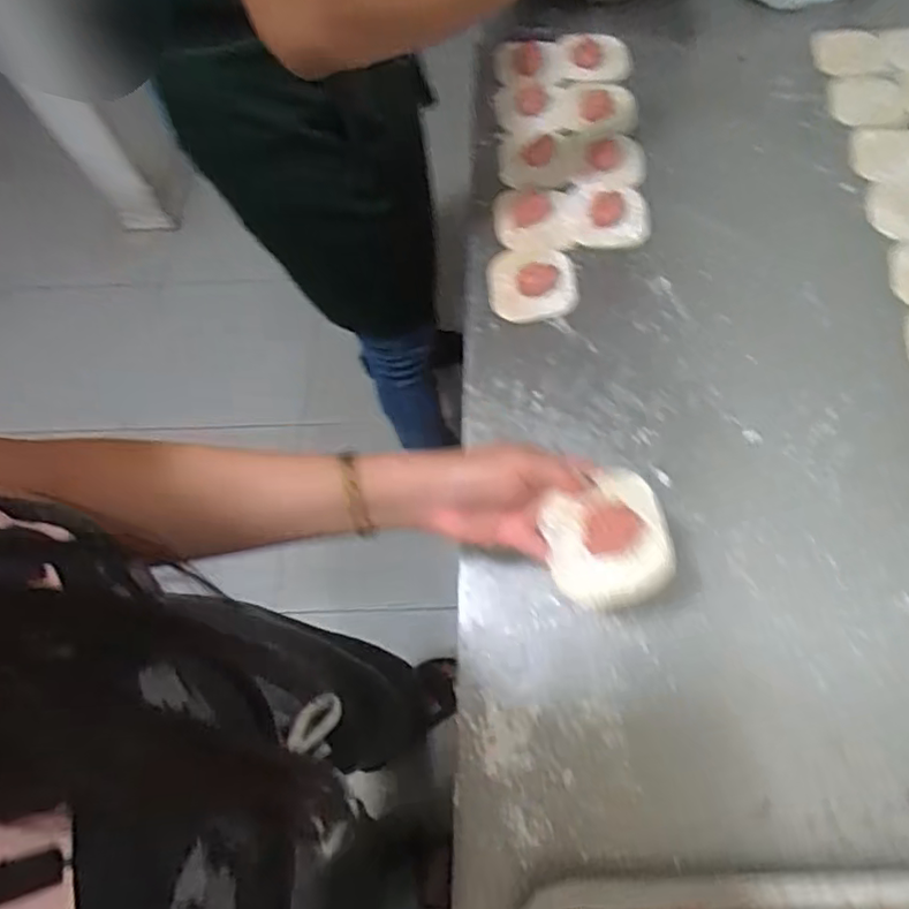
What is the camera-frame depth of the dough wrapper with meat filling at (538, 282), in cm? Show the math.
Edge pixels: (487, 287), (578, 287)
True span across the view: about 8.8 cm
Span in the image = 578 - 487 = 91 px
Focal length: about 680 px
Depth = focal length * true span / span in the image = 680 * 8.8 / 91 = 65.8 cm
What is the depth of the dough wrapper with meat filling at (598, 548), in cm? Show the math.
Edge pixels: (597, 469), (638, 603)
True span across the view: about 9.0 cm
Span in the image = sqrt((638 - 597)^2 + (603 - 469)^2) = 140 px
Depth = focal length * true span / span in the image = 680 * 9.0 / 140 = 43.7 cm
